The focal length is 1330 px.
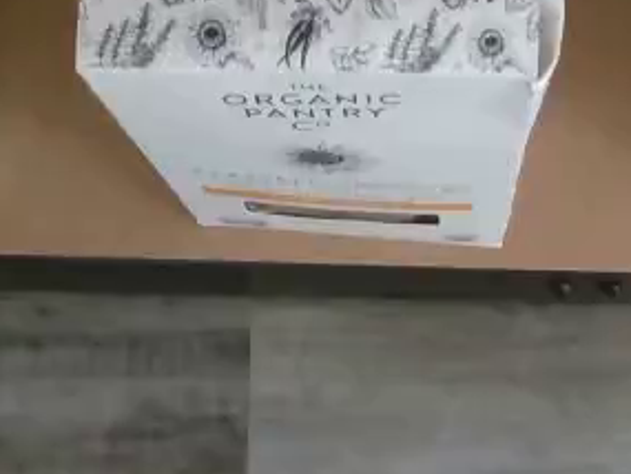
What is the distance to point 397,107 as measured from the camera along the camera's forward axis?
0.36 m

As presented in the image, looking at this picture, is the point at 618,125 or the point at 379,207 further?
the point at 618,125

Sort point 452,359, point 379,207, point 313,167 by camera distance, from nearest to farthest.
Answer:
1. point 313,167
2. point 379,207
3. point 452,359

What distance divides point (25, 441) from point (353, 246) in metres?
0.18

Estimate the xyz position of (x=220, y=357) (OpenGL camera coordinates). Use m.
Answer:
(-0.042, -0.053, -0.588)

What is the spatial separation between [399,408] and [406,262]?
0.09m

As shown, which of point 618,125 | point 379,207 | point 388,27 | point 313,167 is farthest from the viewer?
point 618,125

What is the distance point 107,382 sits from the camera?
59.0 cm

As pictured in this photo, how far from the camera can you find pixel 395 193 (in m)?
0.44

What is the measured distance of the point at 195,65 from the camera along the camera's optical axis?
347mm

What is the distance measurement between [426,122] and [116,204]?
0.628 feet

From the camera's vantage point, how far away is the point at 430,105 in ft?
1.19

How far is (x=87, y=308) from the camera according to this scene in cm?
59.9

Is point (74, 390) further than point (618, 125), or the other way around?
point (74, 390)

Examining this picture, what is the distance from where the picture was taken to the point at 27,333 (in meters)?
0.60

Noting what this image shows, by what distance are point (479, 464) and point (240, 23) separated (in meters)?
0.28

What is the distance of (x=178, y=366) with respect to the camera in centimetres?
58.9

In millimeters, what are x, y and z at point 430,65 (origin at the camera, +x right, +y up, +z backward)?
(29, 43, -342)

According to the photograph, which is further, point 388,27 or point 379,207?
point 379,207

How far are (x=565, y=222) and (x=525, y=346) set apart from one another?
8.2 cm

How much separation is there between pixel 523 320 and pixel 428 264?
3.23 inches

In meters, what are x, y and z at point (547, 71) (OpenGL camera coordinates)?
(0.059, 0.042, -0.343)

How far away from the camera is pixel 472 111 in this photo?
1.197 feet
